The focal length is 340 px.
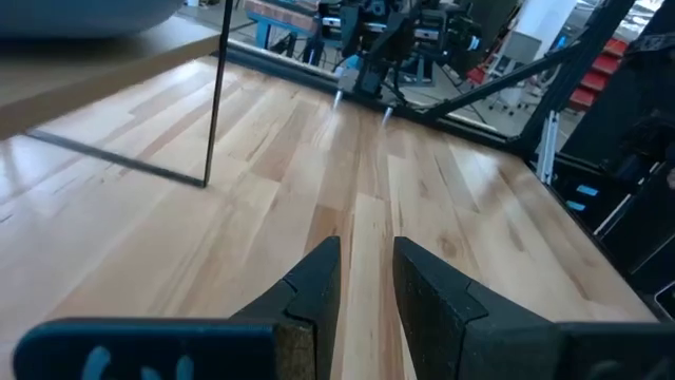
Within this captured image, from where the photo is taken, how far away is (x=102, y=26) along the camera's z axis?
5.53 inches

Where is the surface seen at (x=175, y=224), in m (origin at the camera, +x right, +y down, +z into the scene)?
(-0.138, 0.026, 0.286)

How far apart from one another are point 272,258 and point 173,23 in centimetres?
18.8

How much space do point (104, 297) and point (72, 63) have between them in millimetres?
148

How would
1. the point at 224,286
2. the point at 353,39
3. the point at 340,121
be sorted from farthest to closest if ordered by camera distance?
the point at 340,121, the point at 353,39, the point at 224,286

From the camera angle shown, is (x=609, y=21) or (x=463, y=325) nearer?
(x=463, y=325)

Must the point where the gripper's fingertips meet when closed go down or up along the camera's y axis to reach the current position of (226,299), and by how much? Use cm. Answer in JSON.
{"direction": "down", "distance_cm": 5.7}

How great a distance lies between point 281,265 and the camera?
28.3 cm

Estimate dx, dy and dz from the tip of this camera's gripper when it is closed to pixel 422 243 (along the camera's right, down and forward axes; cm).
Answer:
(8.0, 3.5, 26.1)

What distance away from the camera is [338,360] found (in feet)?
0.751

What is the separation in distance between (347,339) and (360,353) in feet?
0.042

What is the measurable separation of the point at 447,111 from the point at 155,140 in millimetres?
562

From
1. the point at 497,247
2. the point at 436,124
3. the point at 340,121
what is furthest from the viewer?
the point at 436,124

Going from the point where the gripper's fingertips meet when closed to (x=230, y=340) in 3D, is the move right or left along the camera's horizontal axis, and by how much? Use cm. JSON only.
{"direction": "left", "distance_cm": 2.1}

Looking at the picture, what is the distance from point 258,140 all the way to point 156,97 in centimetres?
15.7

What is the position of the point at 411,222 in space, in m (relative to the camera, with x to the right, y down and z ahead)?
(0.084, 0.034, 0.399)

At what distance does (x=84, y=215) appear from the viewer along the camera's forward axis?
0.867 ft

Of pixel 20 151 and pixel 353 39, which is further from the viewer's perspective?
pixel 353 39

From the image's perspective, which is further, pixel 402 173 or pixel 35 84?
pixel 402 173

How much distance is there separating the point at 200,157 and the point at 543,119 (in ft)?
2.213

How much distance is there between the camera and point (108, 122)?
14.87 inches

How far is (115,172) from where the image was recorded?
31.5 cm

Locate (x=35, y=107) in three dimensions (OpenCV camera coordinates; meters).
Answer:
(-0.104, -0.029, 0.116)

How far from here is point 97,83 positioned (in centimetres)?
14.2

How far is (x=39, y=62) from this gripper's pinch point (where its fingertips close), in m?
0.147

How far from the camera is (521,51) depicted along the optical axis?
4.115 meters

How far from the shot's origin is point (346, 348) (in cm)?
23.8
